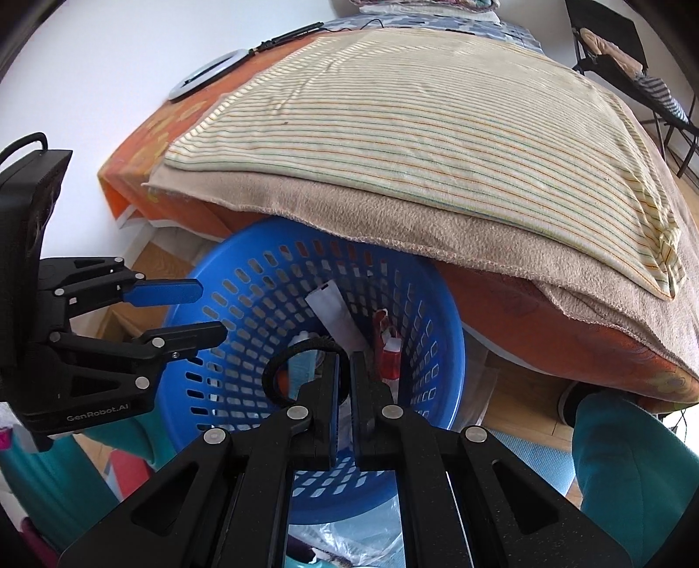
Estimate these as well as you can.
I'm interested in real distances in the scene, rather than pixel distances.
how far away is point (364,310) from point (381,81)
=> 27.9 cm.
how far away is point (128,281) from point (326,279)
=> 21.4 cm.
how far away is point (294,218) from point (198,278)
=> 13.0 cm.
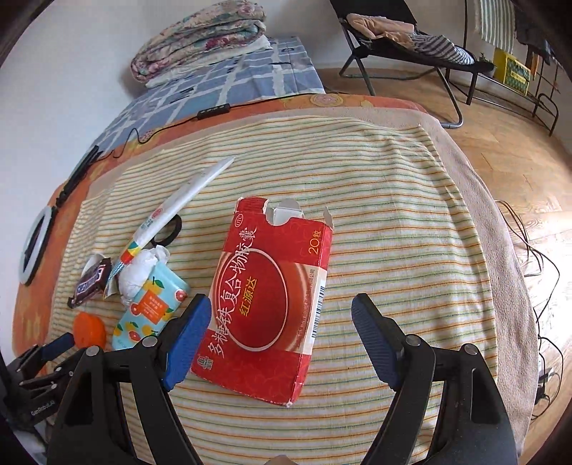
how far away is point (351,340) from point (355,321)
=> 4.7 cm.
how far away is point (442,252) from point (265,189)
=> 17.8 cm.
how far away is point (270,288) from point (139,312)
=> 11.9 cm.
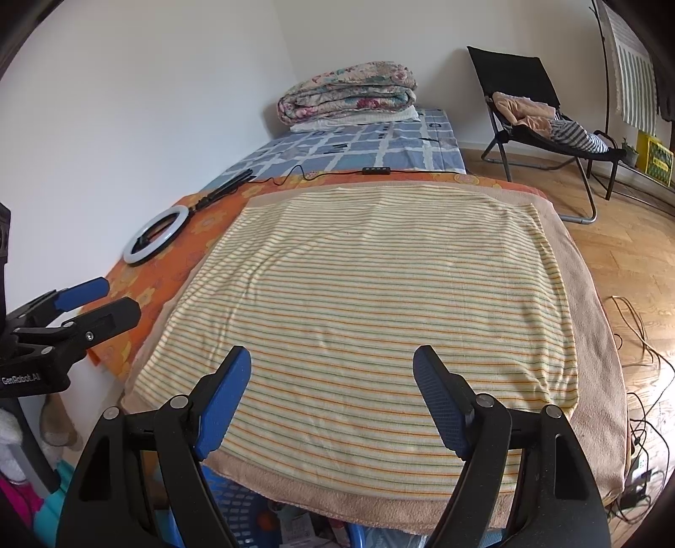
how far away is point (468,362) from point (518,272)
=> 15.4 cm.
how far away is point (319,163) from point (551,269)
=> 71.6 cm.
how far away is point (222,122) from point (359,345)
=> 120.1 cm.
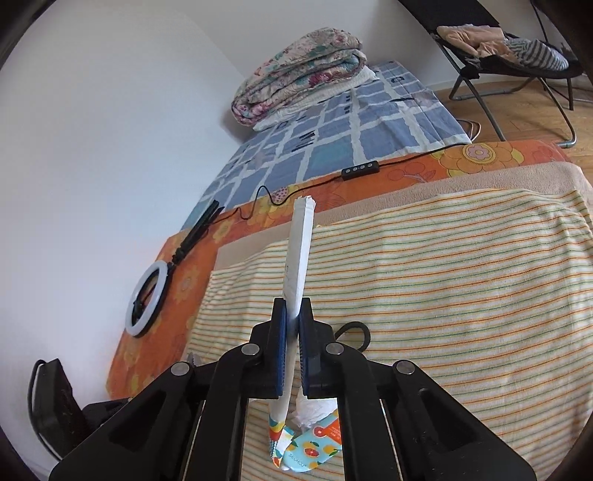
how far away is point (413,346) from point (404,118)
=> 51.1 cm.
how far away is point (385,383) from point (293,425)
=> 16.7 cm.
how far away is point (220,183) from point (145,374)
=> 75.9 cm.
